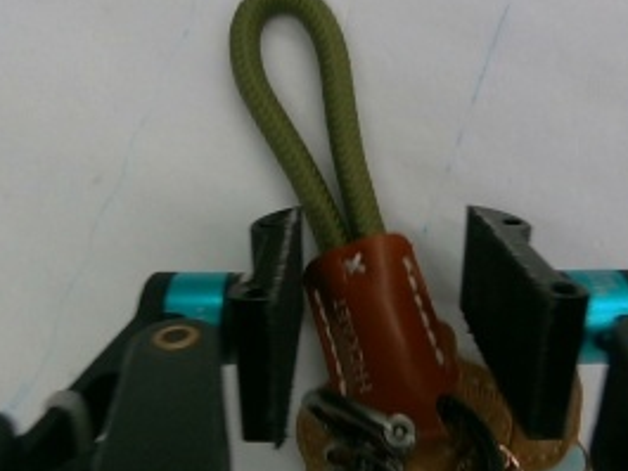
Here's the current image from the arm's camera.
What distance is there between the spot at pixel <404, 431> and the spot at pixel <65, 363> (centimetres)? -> 7.9
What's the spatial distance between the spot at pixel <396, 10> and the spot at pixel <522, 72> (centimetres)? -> 3.2
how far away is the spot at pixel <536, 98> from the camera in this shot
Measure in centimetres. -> 11.2
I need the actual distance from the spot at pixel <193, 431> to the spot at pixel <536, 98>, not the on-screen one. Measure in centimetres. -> 10.0
